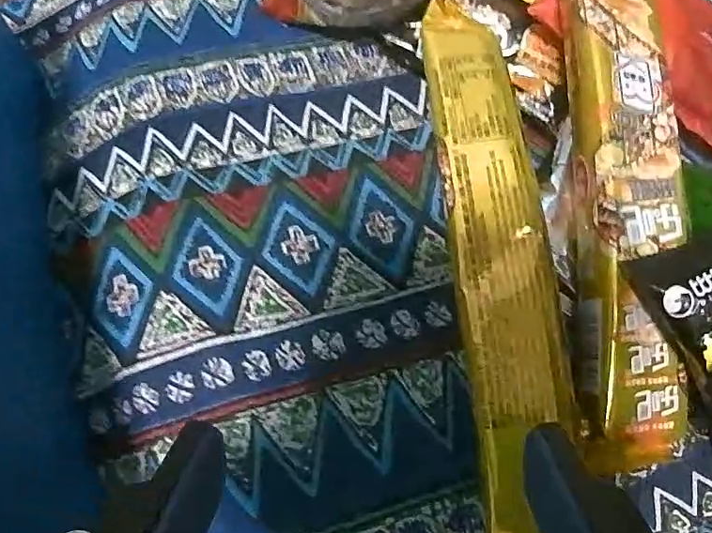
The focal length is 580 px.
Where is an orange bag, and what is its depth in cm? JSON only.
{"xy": [710, 53], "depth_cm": 24.9}
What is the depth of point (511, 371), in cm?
17.2
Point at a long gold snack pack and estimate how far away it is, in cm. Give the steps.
Location: (496, 235)
Edges: (456, 290), (554, 276)
Size in pixels = √((554 - 456)² + (290 - 276)²) = 99 px
Physical size ≈ 3.3 cm
Depth = focal length · physical size / size in pixels = 580 · 3.3 / 99 = 19.3 cm
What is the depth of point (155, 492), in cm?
9.0
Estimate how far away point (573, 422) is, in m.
0.170
